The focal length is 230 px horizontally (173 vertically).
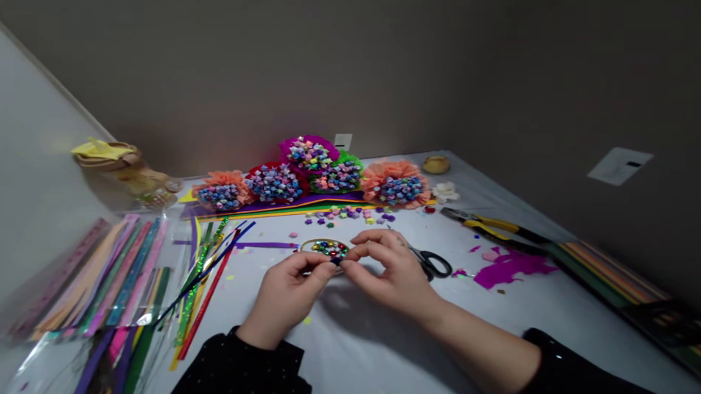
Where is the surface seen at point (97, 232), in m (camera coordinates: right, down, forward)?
(-0.462, 0.087, 0.350)

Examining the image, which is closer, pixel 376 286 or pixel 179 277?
pixel 376 286

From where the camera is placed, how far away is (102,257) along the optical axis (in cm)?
32.4

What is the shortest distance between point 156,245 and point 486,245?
0.565 meters

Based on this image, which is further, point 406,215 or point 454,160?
point 454,160

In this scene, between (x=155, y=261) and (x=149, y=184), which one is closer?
(x=155, y=261)

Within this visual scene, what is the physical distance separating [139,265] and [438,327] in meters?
0.432

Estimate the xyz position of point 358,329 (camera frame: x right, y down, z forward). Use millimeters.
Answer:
(8, 222, 292)

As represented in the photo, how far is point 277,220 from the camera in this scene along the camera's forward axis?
433 mm

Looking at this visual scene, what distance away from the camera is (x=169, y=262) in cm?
34.2

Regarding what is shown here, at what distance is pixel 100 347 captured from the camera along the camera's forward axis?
228 millimetres

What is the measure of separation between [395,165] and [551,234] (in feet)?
0.942

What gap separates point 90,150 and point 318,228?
1.428 ft

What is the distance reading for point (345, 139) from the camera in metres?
0.569

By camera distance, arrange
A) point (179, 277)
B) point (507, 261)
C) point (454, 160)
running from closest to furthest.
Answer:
point (179, 277) < point (507, 261) < point (454, 160)

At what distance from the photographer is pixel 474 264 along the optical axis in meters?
0.384

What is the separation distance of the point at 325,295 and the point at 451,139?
761mm

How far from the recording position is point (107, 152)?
1.089 ft

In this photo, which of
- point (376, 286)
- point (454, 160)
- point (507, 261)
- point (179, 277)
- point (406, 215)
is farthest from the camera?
point (454, 160)

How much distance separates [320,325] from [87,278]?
36.8 centimetres

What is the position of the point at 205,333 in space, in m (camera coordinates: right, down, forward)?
(-0.191, 0.240, 0.272)

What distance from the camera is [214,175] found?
406mm

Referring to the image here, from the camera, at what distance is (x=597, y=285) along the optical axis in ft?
1.170
